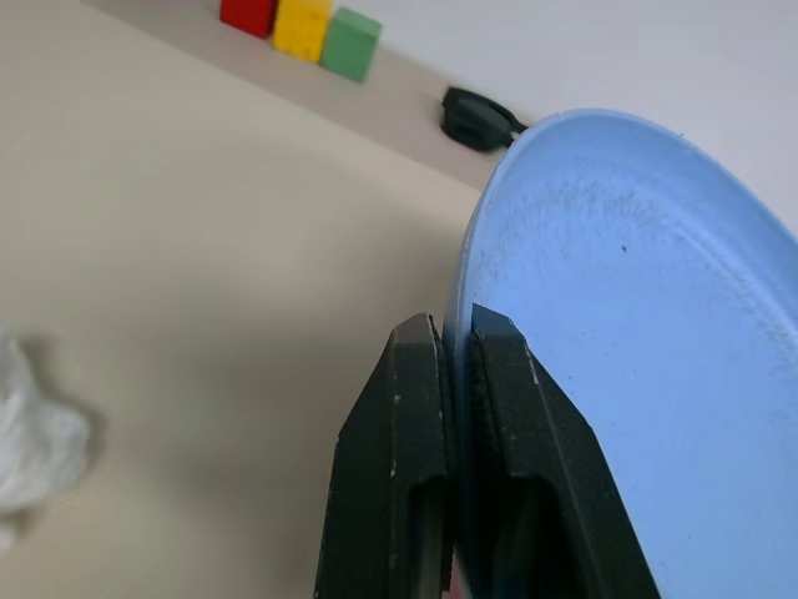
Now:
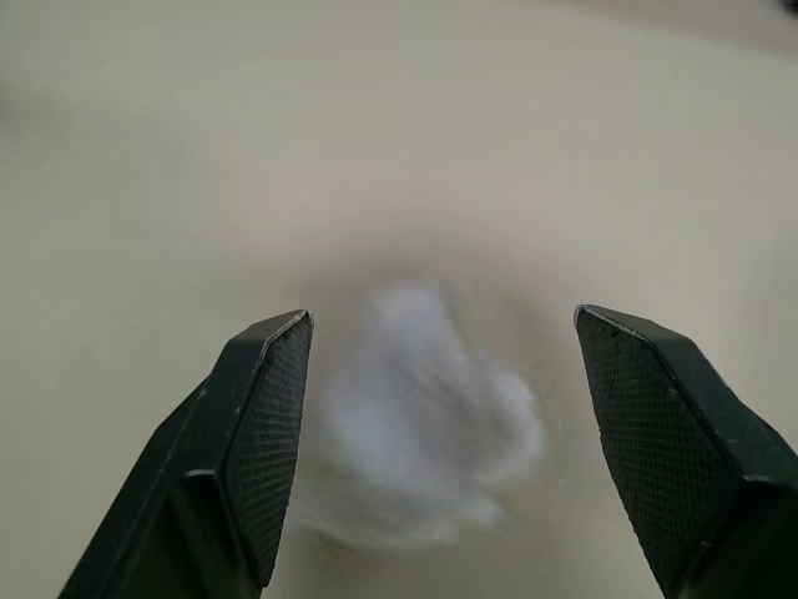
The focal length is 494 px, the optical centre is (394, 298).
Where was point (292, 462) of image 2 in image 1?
on the gripper
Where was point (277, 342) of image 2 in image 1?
on the gripper
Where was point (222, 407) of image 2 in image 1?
on the gripper
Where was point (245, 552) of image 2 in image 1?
on the gripper
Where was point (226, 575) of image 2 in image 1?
on the gripper
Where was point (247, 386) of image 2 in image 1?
on the gripper
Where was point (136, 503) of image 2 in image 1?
on the gripper
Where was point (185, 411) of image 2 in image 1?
on the gripper
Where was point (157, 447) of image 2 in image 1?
on the gripper
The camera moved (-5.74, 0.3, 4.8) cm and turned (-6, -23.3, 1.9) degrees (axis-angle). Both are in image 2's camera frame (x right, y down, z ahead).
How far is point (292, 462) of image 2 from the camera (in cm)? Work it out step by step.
Match in image 1: it moves with the camera, so can't triangulate
Depth ≈ 8.2 cm
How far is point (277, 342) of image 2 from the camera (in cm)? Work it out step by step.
Match in image 1: it moves with the camera, so can't triangulate
Depth ≈ 7.9 cm
